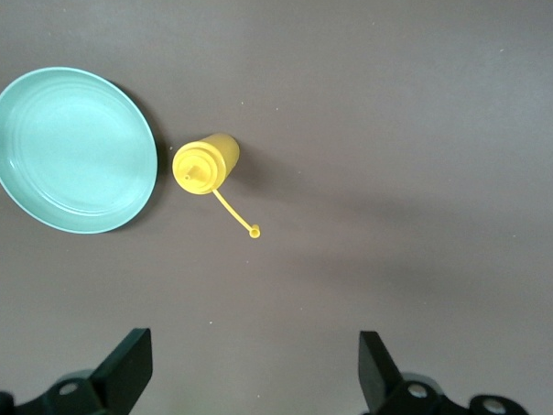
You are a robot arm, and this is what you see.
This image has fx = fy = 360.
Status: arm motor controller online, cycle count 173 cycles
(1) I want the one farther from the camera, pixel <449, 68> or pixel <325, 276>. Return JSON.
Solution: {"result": "pixel <325, 276>"}
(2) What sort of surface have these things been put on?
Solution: A plain grey surface
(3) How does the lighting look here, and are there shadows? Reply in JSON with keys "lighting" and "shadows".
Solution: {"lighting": "fairly soft and a bit dim", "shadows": true}
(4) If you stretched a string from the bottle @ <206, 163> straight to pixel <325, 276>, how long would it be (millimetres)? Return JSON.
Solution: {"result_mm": 270}
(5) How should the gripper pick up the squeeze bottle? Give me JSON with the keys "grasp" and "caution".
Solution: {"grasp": "close the fingers around the sides of the body", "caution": "squeeze gently and avoid snagging the strap on the cap"}
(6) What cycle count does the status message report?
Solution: 173 cycles
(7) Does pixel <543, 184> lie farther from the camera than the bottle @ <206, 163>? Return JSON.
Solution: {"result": true}
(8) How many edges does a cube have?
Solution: 12 edges
